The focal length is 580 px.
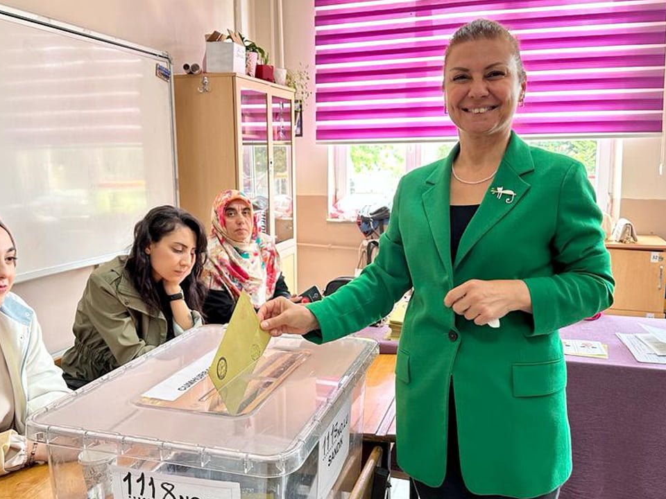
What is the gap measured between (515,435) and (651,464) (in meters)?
1.23

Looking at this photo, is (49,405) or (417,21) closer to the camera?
(49,405)

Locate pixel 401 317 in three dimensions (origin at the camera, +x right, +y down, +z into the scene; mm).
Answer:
(258, 255, 2195)

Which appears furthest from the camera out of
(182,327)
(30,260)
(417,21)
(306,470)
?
(417,21)

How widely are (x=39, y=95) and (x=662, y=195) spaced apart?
146 inches

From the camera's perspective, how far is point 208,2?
151 inches

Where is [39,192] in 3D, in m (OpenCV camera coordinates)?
(-1.20, -0.23, 2.40)

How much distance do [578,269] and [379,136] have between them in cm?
355

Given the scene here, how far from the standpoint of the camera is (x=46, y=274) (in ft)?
8.02

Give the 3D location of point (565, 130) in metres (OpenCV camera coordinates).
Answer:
(1.60, -0.82, 3.99)

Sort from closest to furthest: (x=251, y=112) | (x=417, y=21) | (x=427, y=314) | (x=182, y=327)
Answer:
(x=427, y=314), (x=182, y=327), (x=251, y=112), (x=417, y=21)

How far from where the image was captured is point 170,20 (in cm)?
337

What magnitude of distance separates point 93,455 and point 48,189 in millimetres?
1908

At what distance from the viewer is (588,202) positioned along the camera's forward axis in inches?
37.5

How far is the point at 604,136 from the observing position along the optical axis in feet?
12.9

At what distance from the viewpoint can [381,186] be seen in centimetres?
465

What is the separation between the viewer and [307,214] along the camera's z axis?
470cm

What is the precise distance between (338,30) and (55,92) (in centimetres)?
249

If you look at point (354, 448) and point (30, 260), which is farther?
point (30, 260)

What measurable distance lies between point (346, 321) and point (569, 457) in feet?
1.55

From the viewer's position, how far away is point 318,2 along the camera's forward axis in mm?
4419

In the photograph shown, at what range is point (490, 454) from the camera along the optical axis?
97 centimetres

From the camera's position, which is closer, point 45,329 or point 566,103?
point 45,329
